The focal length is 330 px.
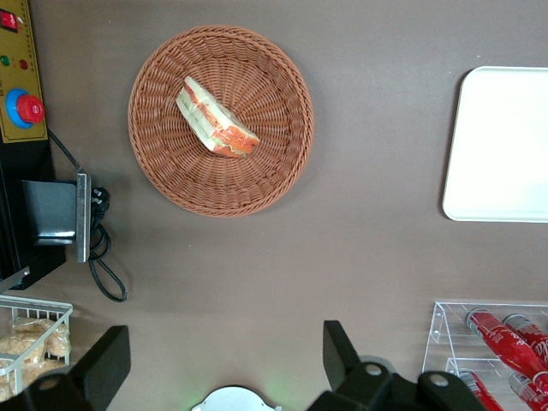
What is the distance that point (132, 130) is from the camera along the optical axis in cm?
52.4

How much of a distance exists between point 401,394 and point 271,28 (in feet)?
1.83

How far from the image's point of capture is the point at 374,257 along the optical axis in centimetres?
63.8

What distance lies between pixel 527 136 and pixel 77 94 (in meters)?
0.78

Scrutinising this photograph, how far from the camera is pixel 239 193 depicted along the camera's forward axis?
1.899 feet

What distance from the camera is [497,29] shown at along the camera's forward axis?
534 millimetres

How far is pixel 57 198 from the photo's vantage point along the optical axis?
536mm

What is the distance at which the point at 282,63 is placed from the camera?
497mm

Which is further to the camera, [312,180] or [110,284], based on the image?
[110,284]

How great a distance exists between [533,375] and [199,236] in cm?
59.5

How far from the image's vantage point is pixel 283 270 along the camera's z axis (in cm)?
64.5

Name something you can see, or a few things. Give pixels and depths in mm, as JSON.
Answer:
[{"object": "sandwich", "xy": [216, 118], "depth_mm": 457}, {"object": "basket", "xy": [172, 183], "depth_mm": 562}]

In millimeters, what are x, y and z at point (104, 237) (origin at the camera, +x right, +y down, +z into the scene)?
(-323, 52, 620)

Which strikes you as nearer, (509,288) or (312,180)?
(312,180)

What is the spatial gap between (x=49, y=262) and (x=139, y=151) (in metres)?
0.27

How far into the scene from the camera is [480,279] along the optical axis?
649 mm

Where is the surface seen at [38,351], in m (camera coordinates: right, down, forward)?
(-0.444, 0.265, 0.618)

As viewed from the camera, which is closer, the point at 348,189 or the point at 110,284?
the point at 348,189
